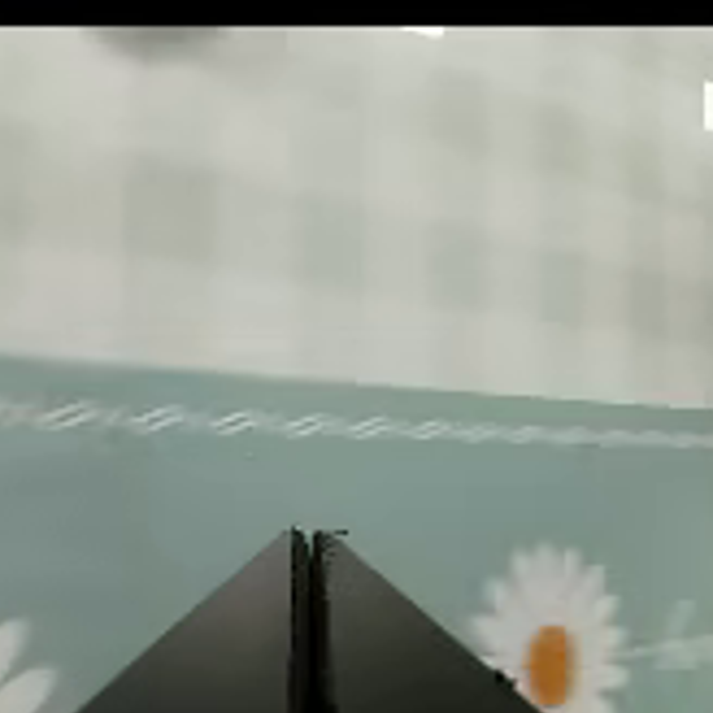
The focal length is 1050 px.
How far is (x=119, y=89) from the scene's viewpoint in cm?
38.1

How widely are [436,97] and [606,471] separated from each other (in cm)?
20.7

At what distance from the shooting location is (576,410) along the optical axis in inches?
20.95

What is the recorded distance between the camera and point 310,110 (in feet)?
1.446

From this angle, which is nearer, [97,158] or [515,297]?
[97,158]

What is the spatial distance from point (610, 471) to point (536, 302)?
9.9 centimetres

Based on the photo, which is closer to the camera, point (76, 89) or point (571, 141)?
point (76, 89)

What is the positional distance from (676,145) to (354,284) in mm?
276

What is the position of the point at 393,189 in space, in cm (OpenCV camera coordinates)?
(1.6, -7.4, 46.6)

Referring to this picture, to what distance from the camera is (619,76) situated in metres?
0.596

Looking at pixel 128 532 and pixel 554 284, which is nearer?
pixel 128 532

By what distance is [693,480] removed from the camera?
1.946ft

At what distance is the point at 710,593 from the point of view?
589 millimetres

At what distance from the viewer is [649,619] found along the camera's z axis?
54.9 centimetres

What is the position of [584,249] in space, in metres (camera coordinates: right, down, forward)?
(0.119, -0.056, 0.554)

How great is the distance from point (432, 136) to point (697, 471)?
25.5 centimetres

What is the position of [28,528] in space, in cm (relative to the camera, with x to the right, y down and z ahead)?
(-10.7, 5.6, 33.6)

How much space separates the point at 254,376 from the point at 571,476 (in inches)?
7.73

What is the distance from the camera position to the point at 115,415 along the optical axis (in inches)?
14.28

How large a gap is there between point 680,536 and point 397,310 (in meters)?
0.232

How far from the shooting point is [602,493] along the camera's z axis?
53.7 centimetres
